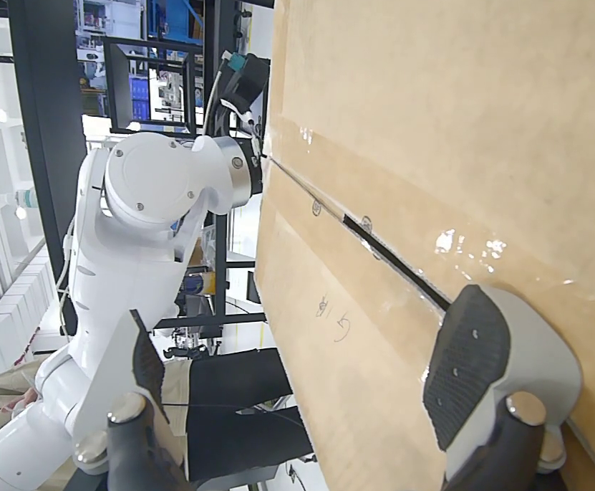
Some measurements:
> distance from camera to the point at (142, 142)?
It's about 31.1 centimeters away.
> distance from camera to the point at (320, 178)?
It's about 20.4 centimeters away.
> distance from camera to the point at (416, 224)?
It's about 12.6 centimeters away.
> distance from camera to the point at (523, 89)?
It's about 8.9 centimeters away.
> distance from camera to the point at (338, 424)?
It's about 17.3 centimeters away.
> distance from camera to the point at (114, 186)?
It's about 29.9 centimeters away.
